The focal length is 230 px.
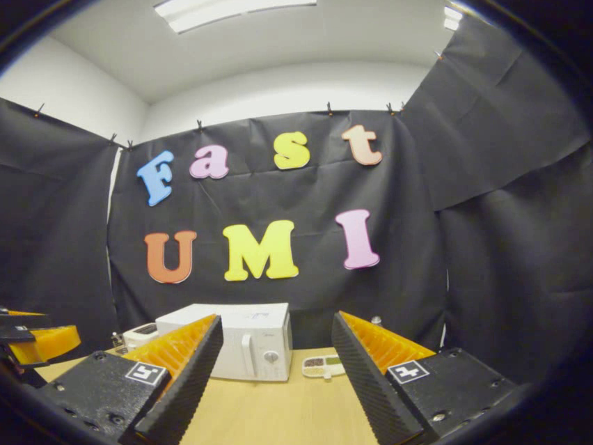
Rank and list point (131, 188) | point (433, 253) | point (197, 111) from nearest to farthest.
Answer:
point (433, 253), point (131, 188), point (197, 111)

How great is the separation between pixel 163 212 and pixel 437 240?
147.0 cm

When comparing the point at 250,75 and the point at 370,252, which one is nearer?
the point at 370,252

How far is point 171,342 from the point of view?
9.3cm

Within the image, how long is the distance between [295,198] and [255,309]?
2.084 ft

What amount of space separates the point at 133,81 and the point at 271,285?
2838 millimetres

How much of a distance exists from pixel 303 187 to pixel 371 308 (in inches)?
29.72

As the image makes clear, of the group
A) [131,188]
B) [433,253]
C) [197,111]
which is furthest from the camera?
[197,111]

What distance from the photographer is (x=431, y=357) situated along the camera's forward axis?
0.231 feet

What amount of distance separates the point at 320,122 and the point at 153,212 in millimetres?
1169

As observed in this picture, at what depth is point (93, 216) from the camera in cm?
94.6

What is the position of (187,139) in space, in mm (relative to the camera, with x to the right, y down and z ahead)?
(-682, -616, 1219)

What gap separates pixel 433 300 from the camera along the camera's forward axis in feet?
2.883

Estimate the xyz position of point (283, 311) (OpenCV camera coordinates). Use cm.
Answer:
(-3.9, 35.8, 73.2)

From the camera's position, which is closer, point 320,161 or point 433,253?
point 433,253

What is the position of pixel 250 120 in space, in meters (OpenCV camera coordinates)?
(-0.273, -0.732, 1.253)

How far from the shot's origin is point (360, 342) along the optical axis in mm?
108

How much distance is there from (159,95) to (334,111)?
7.222 feet

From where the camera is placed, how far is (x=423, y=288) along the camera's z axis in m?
0.903

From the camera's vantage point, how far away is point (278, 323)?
59.4cm

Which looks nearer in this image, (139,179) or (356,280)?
(356,280)

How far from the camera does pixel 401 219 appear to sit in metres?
1.016

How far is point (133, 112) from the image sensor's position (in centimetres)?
170.4
